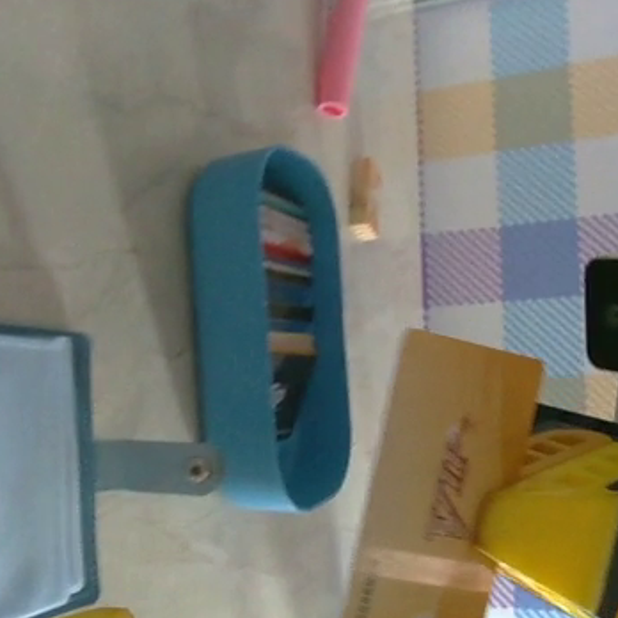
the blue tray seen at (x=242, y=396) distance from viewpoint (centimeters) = 33.3
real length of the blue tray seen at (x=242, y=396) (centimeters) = 17.3
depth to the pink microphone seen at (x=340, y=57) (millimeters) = 502
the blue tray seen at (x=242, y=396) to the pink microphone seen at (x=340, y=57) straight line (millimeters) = 297
